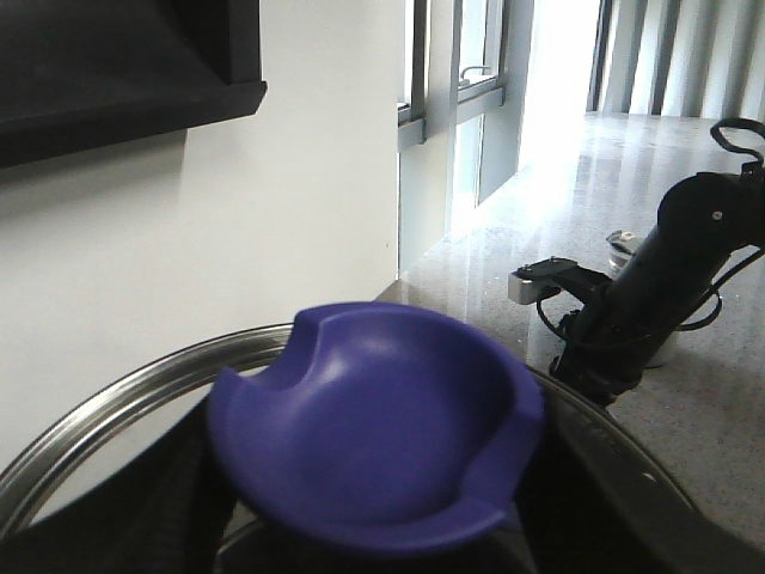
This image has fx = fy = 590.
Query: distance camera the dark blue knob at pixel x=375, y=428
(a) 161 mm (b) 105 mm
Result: b
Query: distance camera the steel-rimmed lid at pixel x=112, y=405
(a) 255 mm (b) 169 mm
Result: b
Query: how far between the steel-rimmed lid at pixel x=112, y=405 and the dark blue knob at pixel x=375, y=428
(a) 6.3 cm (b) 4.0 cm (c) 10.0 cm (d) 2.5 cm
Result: c
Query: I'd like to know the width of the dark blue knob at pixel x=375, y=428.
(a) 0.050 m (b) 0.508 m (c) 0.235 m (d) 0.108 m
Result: a
